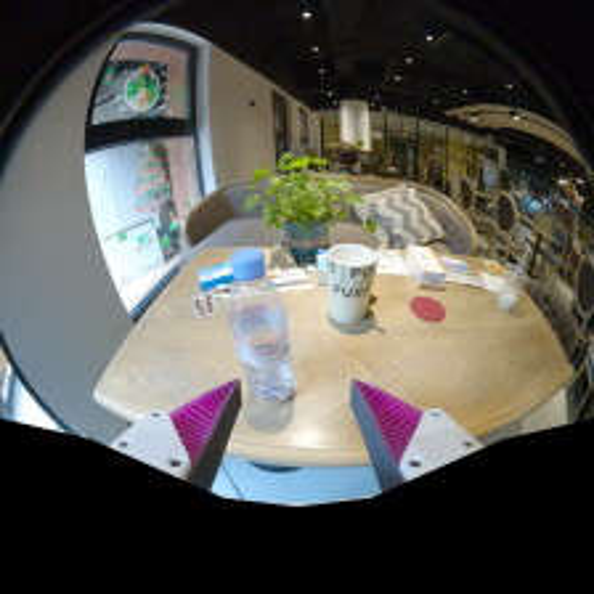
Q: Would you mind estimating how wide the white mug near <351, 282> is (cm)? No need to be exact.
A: Approx. 8 cm
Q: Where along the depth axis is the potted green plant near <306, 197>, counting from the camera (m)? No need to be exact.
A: Approx. 0.54 m
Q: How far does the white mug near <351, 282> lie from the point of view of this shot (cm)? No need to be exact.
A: Approx. 38 cm
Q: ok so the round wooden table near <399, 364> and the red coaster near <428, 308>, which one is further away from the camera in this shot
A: The red coaster
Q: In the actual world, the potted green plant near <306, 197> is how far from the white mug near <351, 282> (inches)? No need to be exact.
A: Approx. 11 in
